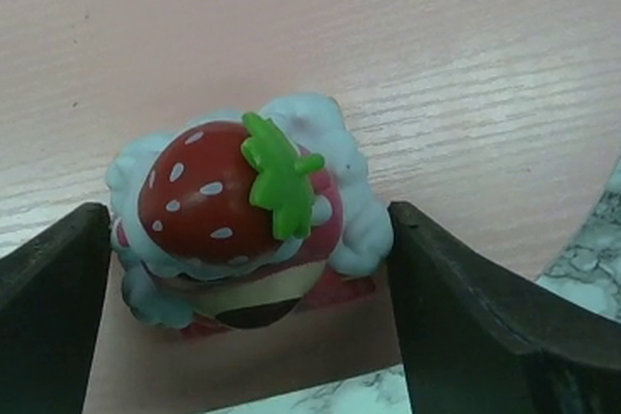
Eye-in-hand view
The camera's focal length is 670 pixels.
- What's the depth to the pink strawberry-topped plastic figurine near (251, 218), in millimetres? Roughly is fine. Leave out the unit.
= 87
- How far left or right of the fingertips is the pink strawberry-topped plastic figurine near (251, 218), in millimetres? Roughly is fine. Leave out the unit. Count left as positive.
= -3
